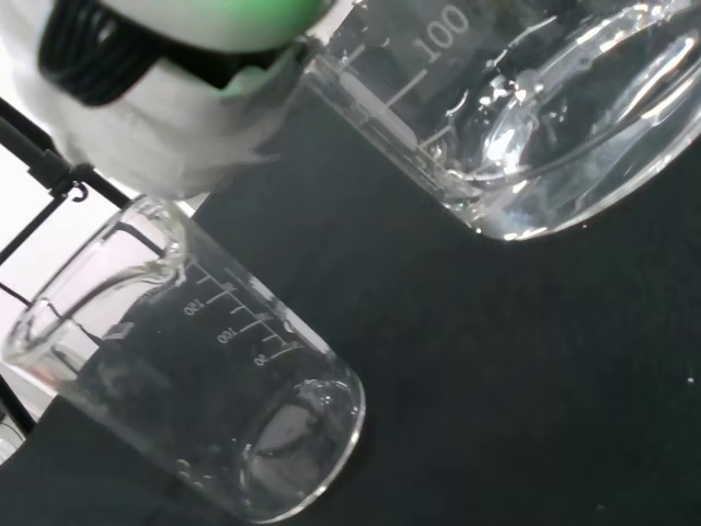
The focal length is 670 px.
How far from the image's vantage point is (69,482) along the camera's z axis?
1.156 ft

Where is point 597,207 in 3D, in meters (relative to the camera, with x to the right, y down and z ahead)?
(0.079, -0.018, 0.218)

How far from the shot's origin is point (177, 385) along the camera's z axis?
0.191 m

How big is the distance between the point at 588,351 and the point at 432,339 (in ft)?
0.203

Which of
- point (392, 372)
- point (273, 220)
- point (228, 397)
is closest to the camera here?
point (228, 397)

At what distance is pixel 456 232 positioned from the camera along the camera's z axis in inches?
10.69

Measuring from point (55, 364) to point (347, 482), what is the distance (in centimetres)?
9.4

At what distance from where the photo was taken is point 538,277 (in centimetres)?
21.9

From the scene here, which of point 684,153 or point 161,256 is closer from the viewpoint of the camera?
point 161,256

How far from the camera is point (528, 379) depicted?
0.629ft

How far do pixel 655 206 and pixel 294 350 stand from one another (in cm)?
12.1

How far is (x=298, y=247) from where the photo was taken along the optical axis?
0.372 m

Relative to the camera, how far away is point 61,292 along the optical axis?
0.574 ft

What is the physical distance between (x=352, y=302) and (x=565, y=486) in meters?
0.143

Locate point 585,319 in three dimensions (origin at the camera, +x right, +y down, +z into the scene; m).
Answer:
(0.067, 0.016, 0.193)

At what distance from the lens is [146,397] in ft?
0.616

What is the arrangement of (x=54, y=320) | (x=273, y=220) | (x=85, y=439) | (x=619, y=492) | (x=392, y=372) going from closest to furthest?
(x=619, y=492) < (x=54, y=320) < (x=392, y=372) < (x=85, y=439) < (x=273, y=220)

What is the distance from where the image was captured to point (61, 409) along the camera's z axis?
445 millimetres

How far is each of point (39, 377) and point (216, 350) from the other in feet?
0.153

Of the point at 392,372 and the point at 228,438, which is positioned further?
the point at 392,372

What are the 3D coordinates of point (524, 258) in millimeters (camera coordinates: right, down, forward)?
(59, -2, 231)

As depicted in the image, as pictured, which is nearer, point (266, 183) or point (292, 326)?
point (292, 326)

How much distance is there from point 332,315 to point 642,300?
140 millimetres
